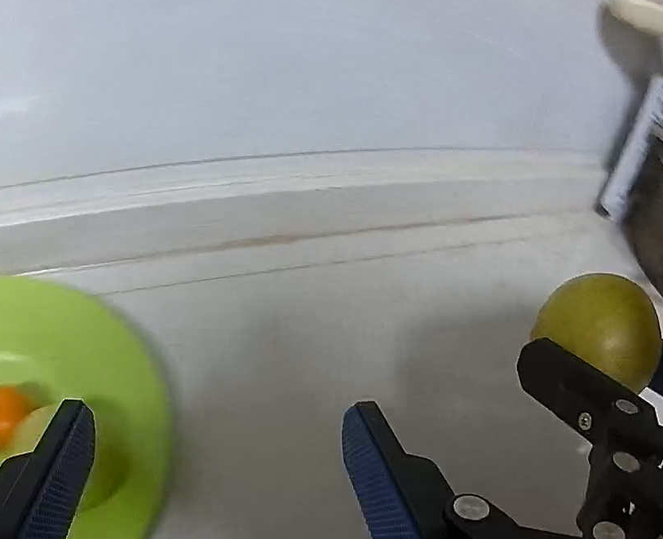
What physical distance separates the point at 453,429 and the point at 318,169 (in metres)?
0.195

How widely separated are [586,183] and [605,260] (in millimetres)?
84

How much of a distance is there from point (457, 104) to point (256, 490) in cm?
30.0

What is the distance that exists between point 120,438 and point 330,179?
225 millimetres

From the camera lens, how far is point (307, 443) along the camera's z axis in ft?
0.829

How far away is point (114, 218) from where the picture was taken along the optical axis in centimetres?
29.9

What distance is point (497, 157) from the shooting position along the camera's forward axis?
0.413m

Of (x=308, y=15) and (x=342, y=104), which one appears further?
(x=342, y=104)

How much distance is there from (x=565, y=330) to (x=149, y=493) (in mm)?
181

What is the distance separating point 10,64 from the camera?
0.218 meters

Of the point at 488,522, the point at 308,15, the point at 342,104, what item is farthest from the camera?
the point at 342,104

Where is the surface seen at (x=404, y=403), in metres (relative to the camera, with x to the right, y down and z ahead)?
(0.045, 0.076, 0.283)

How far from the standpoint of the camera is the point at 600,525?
0.240 ft

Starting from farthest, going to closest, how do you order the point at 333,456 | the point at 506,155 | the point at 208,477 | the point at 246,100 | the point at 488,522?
the point at 506,155
the point at 246,100
the point at 333,456
the point at 208,477
the point at 488,522

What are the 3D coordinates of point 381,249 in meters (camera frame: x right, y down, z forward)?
(0.038, -0.015, 0.380)

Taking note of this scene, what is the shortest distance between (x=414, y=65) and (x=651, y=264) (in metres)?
0.310

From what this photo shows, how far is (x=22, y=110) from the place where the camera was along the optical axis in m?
0.240

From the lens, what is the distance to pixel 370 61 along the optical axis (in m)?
0.312

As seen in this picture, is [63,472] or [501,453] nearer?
[63,472]

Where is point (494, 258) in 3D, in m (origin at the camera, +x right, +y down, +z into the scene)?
(0.136, -0.010, 0.402)

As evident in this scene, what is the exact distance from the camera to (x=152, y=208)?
1.003ft

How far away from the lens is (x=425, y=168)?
38.3 cm

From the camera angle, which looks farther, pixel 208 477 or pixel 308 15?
pixel 308 15
